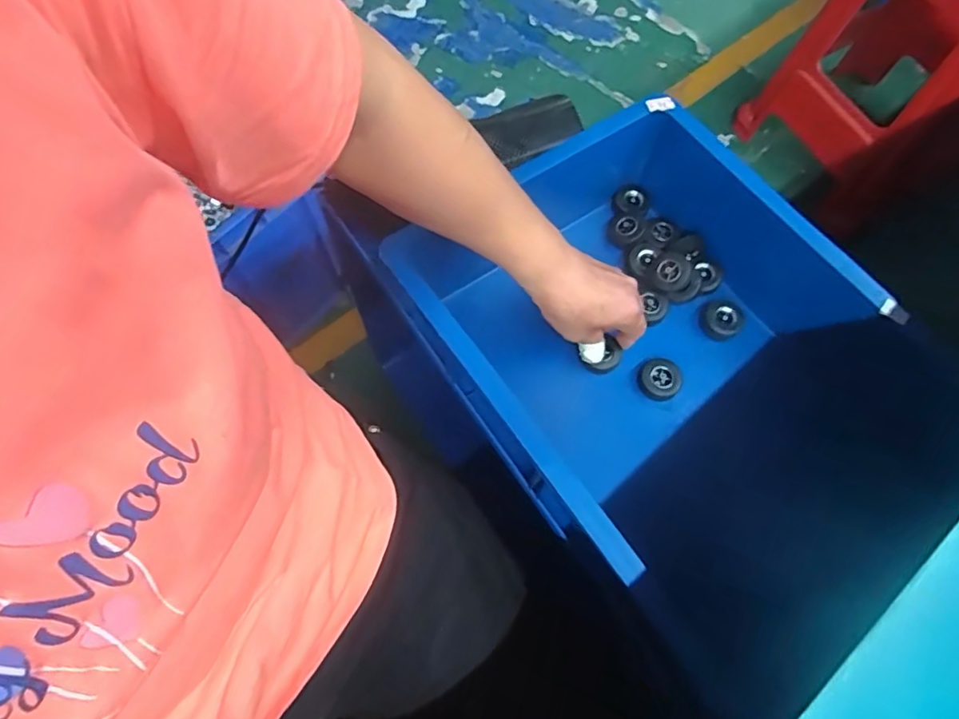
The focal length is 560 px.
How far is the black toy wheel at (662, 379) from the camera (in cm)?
51.2
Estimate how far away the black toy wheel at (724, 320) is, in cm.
53.2
